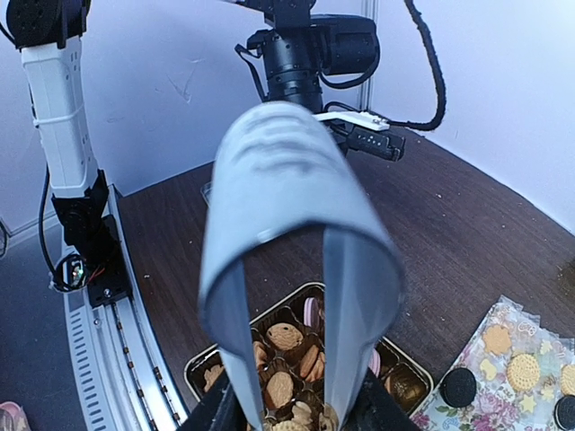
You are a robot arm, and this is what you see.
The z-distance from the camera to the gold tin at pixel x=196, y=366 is 27 centimeters.
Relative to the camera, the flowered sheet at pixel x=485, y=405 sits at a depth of 25 centimeters.
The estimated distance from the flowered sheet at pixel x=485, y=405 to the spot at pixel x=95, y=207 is 54 centimeters.
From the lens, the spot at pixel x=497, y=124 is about 54 centimeters away.
